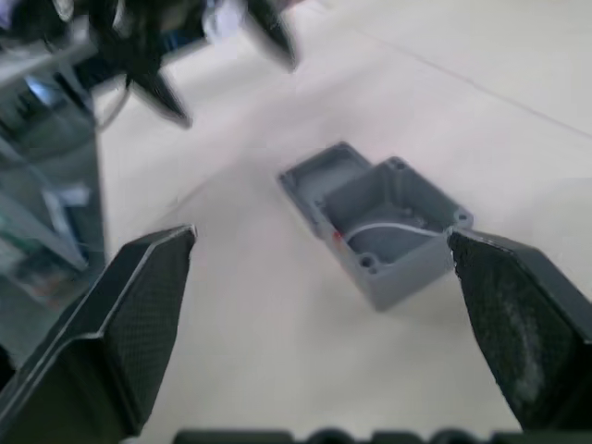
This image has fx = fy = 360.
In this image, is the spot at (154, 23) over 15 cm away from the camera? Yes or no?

Yes.

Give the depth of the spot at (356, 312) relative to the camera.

22.5 cm.

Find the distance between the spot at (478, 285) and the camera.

8.7 cm.

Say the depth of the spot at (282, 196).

31.5 cm.

